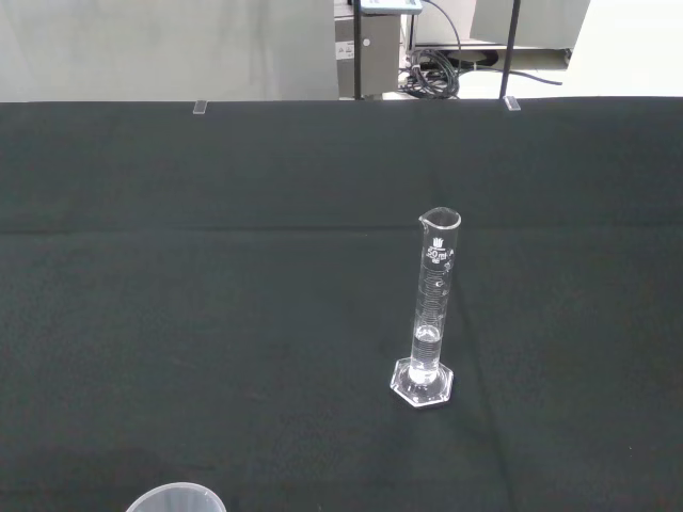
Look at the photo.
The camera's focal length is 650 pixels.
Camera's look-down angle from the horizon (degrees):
41°
